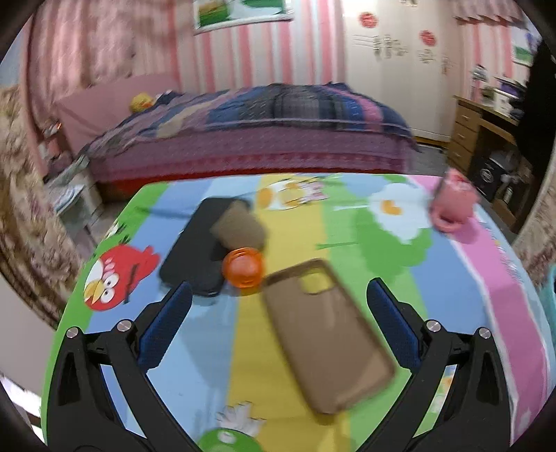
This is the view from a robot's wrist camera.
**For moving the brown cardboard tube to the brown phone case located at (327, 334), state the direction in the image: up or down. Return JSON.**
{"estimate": "down"}

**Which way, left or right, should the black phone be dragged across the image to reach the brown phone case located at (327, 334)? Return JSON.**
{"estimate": "right"}

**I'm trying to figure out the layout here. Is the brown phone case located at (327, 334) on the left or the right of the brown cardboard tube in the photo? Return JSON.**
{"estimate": "right"}

